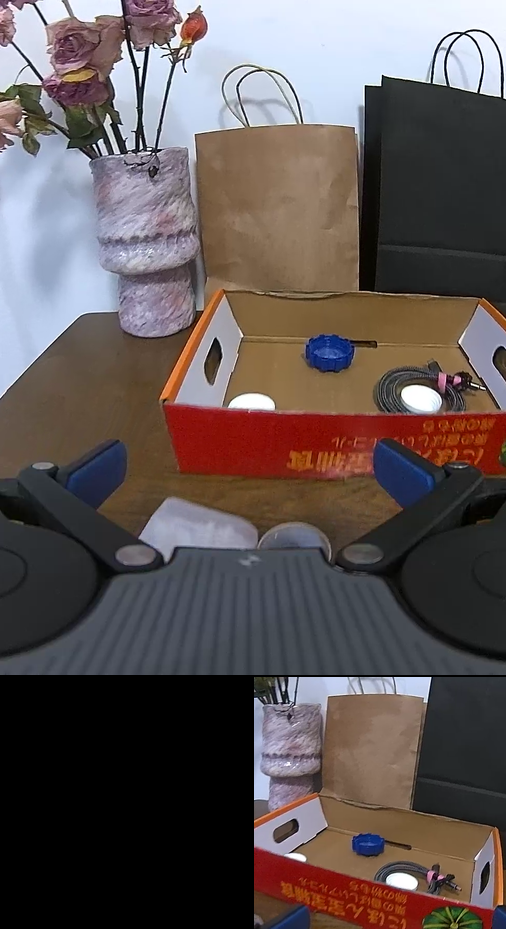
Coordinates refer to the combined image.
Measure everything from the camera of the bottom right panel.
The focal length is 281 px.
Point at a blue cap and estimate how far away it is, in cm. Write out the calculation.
Location: (368, 845)
Opposite edges: (352, 844), (385, 846)
Size in the image = sqrt((385 - 352)^2 + (846 - 844)^2) = 33 px
Real size ≈ 5.4 cm
Distance from the camera = focal length * real size / size in the image = 281 * 5.4 / 33 = 46.0 cm
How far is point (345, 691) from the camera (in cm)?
53.4
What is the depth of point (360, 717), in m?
0.496
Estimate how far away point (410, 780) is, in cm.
50.3
